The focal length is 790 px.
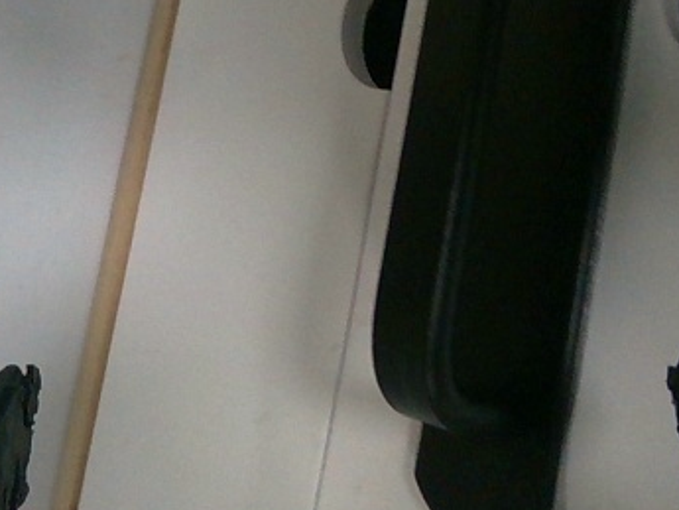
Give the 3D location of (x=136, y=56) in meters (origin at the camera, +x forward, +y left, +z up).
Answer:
(0.274, 0.073, 0.072)

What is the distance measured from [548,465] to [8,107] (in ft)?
0.638

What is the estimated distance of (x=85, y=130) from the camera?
262 millimetres

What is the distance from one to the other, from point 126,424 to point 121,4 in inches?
5.66

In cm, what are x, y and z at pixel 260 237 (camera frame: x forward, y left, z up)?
(20.6, 2.1, 0.5)

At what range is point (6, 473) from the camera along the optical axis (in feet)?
0.299

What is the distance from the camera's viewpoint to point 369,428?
0.539 feet

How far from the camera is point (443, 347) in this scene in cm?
12.1

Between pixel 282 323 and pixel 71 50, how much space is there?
0.434ft

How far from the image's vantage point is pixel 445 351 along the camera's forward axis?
0.121 meters

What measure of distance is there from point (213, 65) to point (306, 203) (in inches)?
2.87

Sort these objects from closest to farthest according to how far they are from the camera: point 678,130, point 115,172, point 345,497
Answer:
point 678,130 < point 345,497 < point 115,172

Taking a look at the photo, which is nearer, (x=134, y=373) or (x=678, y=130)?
(x=678, y=130)

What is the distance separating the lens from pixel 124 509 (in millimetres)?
231

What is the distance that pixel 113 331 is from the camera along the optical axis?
0.862 ft

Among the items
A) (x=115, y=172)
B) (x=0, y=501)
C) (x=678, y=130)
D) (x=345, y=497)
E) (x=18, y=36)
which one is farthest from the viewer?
(x=115, y=172)

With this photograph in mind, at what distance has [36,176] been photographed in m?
0.251

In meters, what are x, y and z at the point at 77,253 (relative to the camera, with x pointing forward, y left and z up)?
(0.265, 0.091, 0.001)

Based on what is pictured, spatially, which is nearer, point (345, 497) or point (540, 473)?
point (540, 473)

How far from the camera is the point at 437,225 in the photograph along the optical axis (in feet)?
0.396

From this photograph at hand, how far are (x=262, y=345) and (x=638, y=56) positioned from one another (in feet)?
0.350

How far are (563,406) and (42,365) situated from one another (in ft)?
0.607

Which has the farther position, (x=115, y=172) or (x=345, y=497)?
(x=115, y=172)
